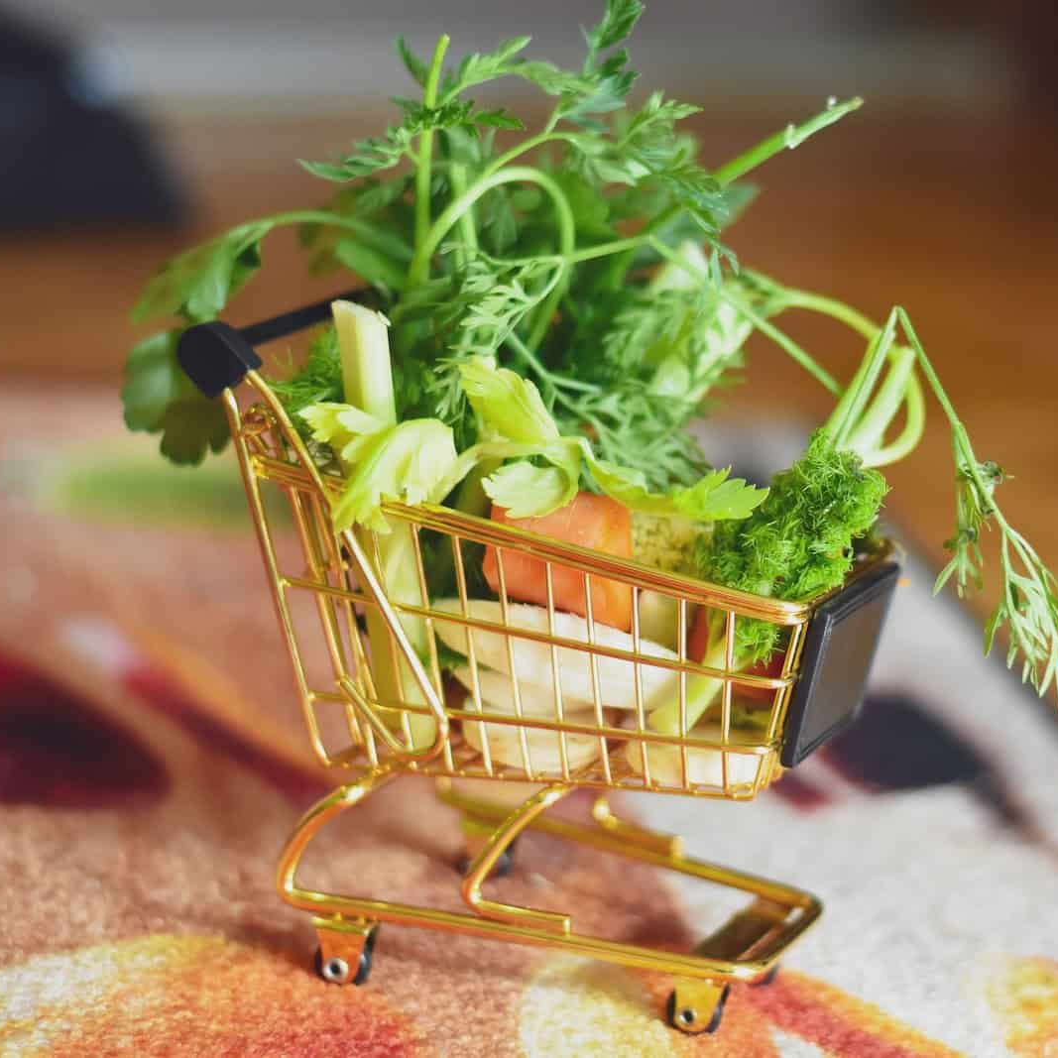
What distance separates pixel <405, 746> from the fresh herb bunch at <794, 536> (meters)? Around 0.094 m, point to point.
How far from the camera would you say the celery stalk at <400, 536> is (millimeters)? Around 410 mm.
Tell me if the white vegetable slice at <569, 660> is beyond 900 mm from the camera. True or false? false
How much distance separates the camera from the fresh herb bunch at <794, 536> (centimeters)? I'd say 39.4 cm.
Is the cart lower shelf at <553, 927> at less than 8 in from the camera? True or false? false
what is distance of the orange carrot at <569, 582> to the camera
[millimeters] About 409 mm.
